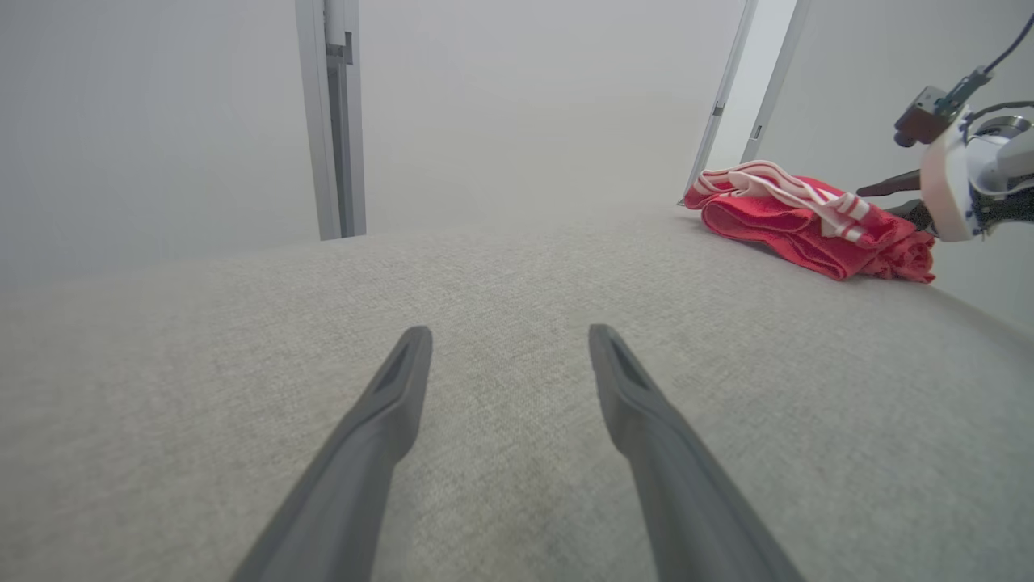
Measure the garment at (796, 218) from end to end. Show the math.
True size ≈ 21.0 cm
Edges: (697, 180), (929, 269)
Size in pixels = sqrt((929 - 697)^2 + (269 - 180)^2) = 248 px
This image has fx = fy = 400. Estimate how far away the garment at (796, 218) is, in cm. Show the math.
Depth = focal length * true size / size in pixels = 400 * 21.0 / 248 = 33.9 cm
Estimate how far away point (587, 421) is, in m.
0.138
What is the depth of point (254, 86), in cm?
40.6
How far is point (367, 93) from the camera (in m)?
0.498
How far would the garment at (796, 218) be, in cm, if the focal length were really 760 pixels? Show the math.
Depth = focal length * true size / size in pixels = 760 * 21.0 / 248 = 64.4 cm
